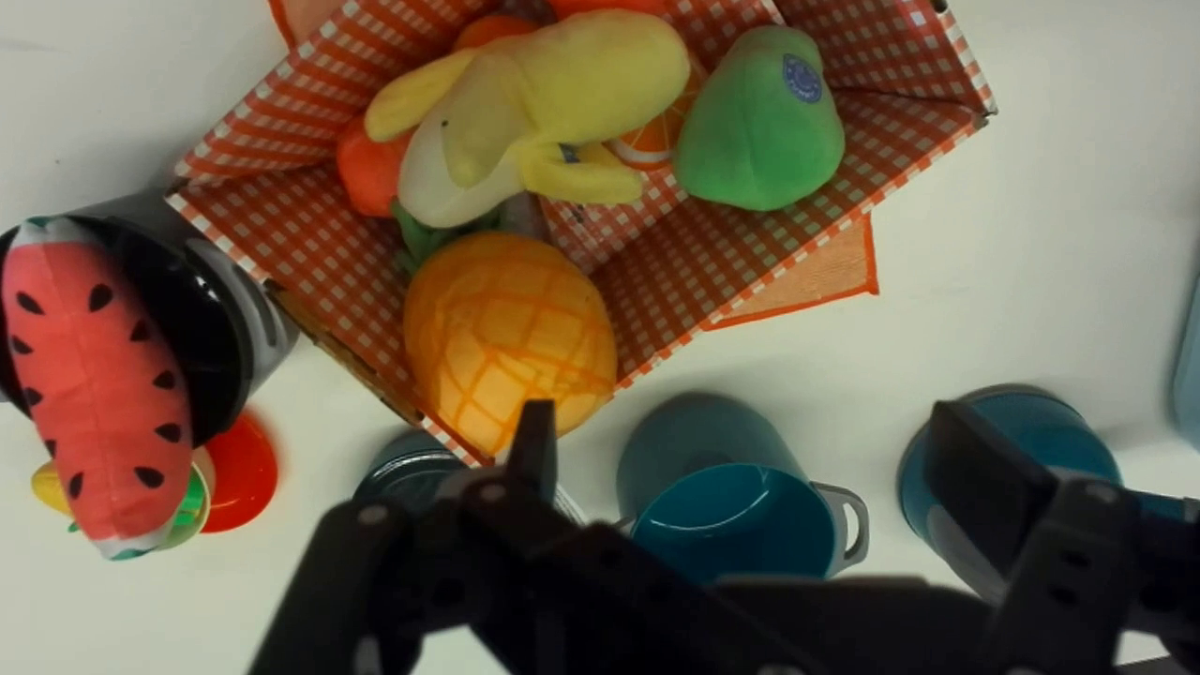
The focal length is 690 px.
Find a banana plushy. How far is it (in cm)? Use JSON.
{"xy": [514, 106], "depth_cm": 23.5}
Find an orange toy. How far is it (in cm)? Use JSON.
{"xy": [510, 343], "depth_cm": 24.7}
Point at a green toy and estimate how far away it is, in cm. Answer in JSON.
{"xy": [760, 148], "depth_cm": 26.4}
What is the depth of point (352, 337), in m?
0.285
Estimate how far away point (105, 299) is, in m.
0.275
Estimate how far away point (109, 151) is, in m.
0.339
